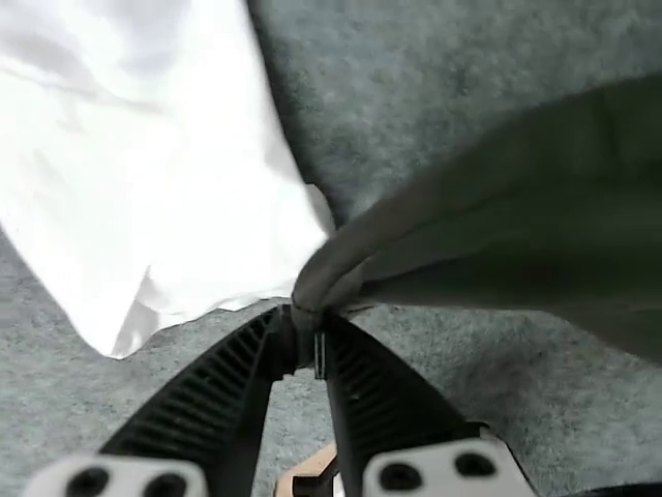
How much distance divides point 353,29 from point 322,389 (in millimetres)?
173

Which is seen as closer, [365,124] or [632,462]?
[365,124]

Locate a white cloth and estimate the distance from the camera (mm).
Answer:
(136, 176), 179 mm

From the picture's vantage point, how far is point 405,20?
0.180m

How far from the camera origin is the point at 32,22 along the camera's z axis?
0.503 ft

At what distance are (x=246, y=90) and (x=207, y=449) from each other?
0.419 ft

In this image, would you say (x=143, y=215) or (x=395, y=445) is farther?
(x=143, y=215)

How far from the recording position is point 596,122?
18.0cm

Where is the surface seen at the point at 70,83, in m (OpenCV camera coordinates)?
(-0.085, -0.054, 0.161)

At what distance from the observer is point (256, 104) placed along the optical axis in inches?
6.76

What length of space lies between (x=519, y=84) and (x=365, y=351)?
137 millimetres

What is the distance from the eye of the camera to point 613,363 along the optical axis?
0.792 ft

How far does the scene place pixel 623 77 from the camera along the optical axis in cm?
18.5

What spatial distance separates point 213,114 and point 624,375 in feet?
0.784

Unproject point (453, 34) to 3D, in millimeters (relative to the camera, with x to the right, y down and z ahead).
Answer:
(52, -80, 182)

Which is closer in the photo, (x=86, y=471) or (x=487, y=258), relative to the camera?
(x=86, y=471)

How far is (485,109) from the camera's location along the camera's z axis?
0.192m

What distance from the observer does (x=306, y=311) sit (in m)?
0.132
